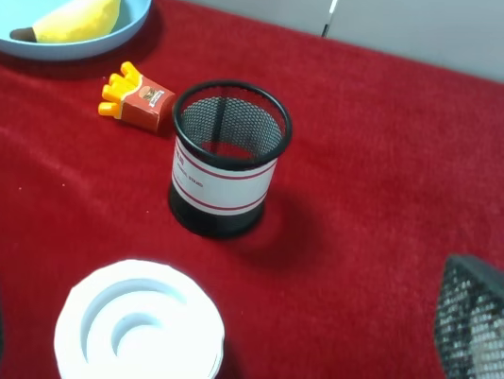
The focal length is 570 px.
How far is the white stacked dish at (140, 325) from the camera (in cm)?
35.7
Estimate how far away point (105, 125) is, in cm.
53.1
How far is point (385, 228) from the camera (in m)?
0.485
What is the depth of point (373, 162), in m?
0.540
